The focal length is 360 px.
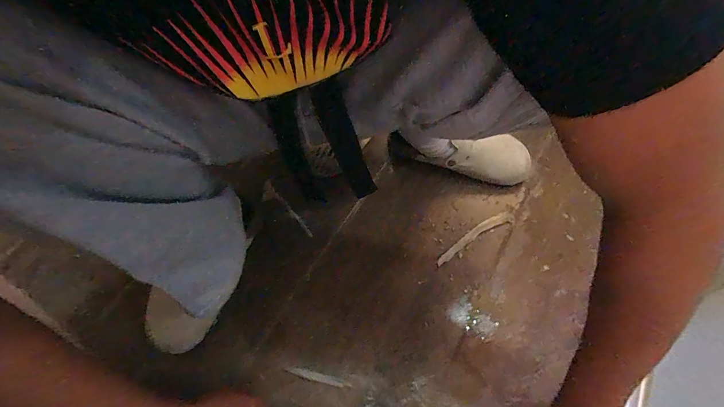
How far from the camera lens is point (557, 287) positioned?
51.1 centimetres

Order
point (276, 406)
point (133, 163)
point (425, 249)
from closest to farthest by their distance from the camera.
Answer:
point (133, 163), point (276, 406), point (425, 249)

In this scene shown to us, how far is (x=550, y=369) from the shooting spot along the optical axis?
0.448 m

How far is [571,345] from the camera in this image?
1.531ft

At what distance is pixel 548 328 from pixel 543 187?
21.9 centimetres

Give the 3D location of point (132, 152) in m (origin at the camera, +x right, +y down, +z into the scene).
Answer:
(-0.165, -0.037, 0.259)

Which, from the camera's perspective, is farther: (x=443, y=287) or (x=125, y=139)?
(x=443, y=287)

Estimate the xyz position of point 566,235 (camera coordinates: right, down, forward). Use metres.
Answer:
(0.307, 0.049, 0.541)

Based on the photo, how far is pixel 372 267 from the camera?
1.760ft

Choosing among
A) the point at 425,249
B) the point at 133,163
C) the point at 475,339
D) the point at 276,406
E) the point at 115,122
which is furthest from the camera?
the point at 425,249

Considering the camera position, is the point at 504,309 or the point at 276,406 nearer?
the point at 276,406

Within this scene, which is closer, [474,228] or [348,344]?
[348,344]

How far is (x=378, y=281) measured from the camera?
1.724ft

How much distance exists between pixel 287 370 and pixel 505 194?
41.4 cm

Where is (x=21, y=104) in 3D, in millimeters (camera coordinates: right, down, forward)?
(-181, -53, 192)

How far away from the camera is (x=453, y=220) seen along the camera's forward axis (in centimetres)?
56.6

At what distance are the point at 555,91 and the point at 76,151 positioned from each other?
11.59 inches

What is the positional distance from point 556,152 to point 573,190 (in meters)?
0.067

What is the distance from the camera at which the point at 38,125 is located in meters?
0.204

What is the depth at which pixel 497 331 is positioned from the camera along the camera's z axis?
1.576ft

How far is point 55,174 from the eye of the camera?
22.5 centimetres

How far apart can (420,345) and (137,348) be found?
35.8cm

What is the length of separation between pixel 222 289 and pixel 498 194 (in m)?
0.430
